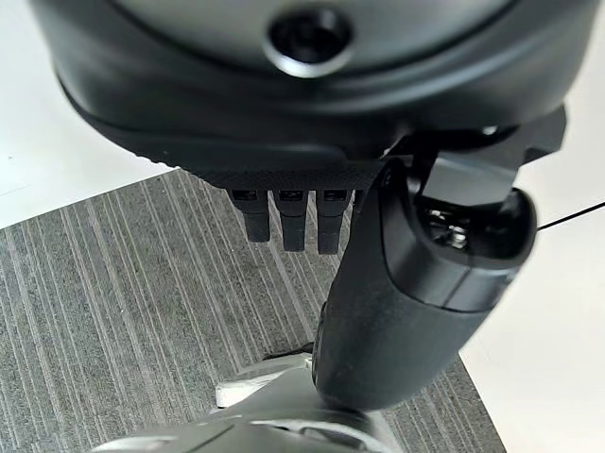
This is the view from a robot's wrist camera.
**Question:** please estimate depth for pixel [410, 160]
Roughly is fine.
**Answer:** around 0.06 metres

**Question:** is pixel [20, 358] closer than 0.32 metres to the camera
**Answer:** no

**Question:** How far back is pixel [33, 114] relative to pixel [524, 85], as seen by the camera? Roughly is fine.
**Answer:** around 0.32 metres

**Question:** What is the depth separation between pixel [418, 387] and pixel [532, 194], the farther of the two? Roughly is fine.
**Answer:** around 0.23 metres

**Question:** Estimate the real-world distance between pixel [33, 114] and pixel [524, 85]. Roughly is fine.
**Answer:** around 0.53 metres

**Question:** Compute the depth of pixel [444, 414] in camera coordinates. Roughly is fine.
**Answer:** around 0.55 metres

